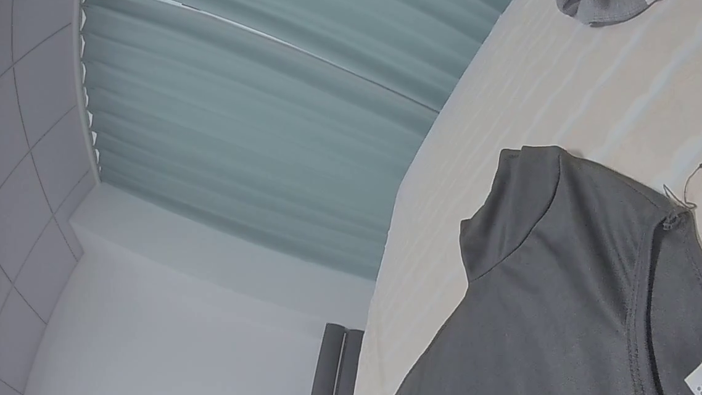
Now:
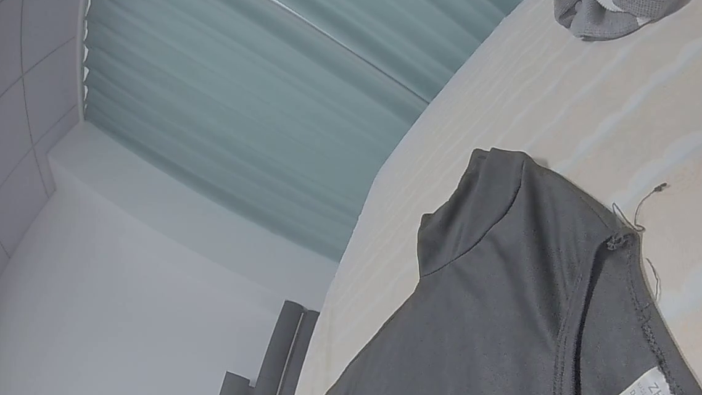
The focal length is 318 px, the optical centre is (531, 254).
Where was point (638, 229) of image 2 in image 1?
[690, 207]
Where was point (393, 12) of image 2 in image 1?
[389, 27]
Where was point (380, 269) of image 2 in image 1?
[422, 280]
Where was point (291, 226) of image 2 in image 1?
[322, 251]
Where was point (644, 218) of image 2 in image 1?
[694, 195]
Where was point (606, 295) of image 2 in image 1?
[669, 274]
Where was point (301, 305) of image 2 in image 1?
[343, 326]
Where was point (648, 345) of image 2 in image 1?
out of view
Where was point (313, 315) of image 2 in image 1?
[356, 333]
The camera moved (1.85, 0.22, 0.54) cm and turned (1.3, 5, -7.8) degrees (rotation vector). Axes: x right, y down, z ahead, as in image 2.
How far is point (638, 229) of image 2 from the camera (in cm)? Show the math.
In image 1: (690, 207)
Lens distortion: too large to triangulate
Depth by eye ~ 17.5 cm
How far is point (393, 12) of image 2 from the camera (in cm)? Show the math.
In image 1: (389, 27)
Lens distortion: too large to triangulate
Depth by eye ~ 114.1 cm
